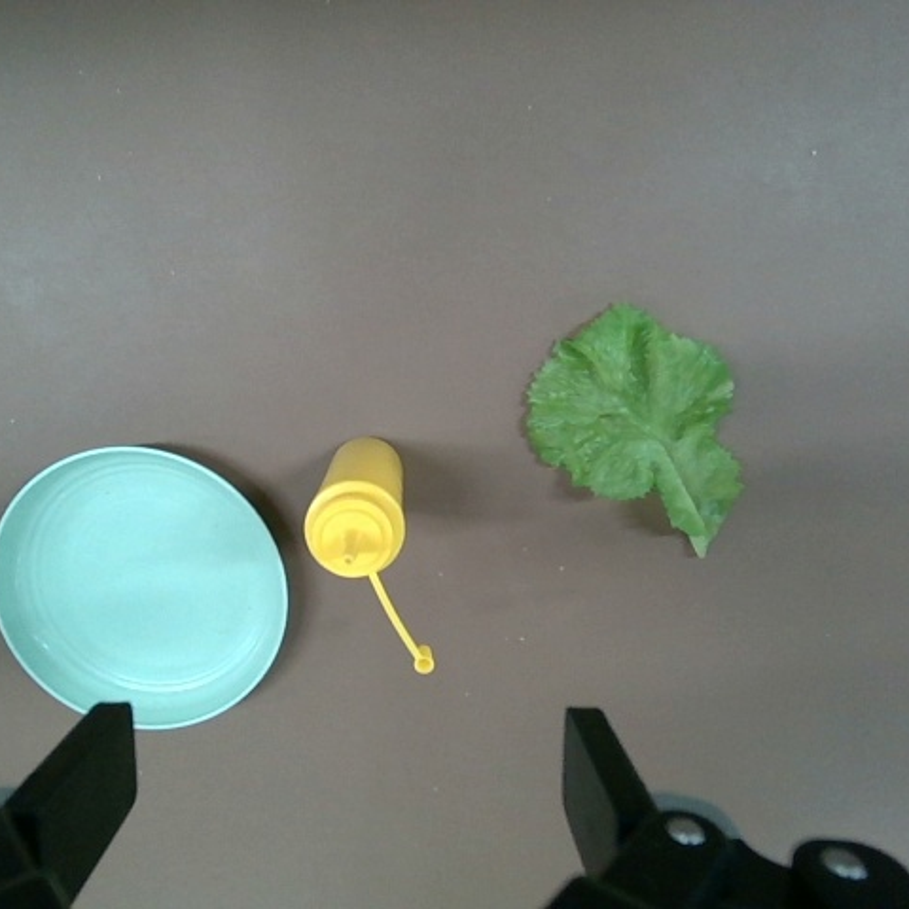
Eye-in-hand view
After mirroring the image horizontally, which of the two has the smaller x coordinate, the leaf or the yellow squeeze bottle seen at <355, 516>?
the leaf
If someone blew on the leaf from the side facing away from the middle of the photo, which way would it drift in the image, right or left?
left
